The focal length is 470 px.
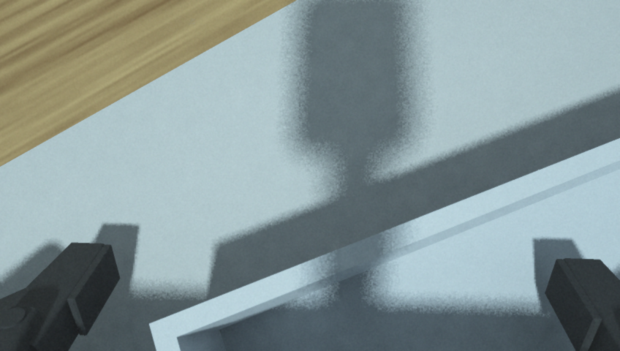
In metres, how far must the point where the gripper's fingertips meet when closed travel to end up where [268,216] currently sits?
0.024

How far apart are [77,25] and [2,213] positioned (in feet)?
0.194

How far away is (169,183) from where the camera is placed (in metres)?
0.126

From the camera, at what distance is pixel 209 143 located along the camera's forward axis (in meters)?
0.129

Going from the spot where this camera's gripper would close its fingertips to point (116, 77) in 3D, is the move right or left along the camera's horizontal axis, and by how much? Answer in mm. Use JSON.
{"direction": "left", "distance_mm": 61}

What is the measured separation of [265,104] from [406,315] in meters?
0.068

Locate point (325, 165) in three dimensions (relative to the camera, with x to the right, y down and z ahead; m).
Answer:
(0.004, -0.003, 0.126)

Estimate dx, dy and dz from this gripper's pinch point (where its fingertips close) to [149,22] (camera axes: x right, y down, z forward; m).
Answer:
(-0.053, -0.068, 0.033)

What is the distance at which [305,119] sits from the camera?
0.130 metres

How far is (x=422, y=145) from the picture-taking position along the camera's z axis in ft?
0.418

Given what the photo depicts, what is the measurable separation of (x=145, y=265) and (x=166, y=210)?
1.5cm

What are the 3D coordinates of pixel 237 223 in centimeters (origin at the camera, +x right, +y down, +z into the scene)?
(-1.9, 1.3, 12.2)

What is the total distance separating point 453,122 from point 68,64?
11.3cm

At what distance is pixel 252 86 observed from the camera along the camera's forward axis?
0.133m

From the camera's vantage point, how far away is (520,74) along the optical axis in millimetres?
133

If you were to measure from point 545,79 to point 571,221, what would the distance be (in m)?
0.042

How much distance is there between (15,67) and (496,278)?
0.146 m

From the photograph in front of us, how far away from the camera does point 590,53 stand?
0.440ft

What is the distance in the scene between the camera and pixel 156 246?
0.397 feet

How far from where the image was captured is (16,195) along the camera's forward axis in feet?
0.412

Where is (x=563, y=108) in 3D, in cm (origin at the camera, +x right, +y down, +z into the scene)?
(7.1, -1.9, 13.0)
